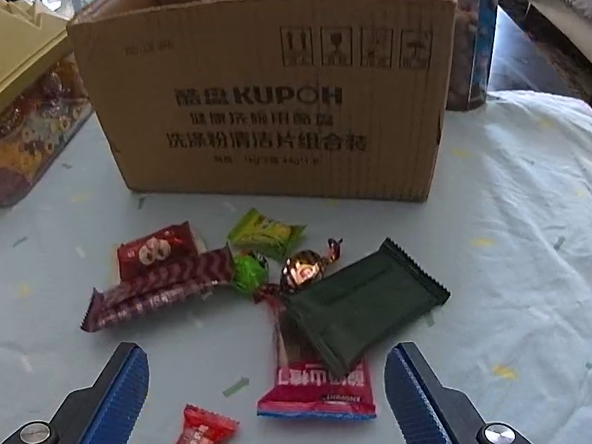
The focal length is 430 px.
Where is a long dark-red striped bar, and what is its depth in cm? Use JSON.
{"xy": [158, 293], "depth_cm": 23.6}
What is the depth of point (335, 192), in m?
0.296
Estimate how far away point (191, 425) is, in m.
0.191
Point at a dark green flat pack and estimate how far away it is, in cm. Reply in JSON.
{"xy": [361, 307], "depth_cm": 21.5}
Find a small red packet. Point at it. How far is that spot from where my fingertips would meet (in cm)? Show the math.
Where the fingertips would meet: pixel (270, 350), depth ~ 12.9 cm
Small red packet: pixel (154, 249), depth ~ 26.3 cm
Ahead = object depth - fingertip depth = 26.3 - 12.9 = 13.4 cm
Right of the fingertips ~ -7.2 cm
Down from the fingertips ~ -2.6 cm
Distance = sqrt(ahead**2 + right**2 + down**2) = sqrt(13.4**2 + (-7.2)**2 + (-2.6)**2) = 15.4 cm
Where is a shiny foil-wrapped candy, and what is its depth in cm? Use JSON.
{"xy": [307, 269], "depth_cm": 24.1}
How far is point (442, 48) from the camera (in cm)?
19.8
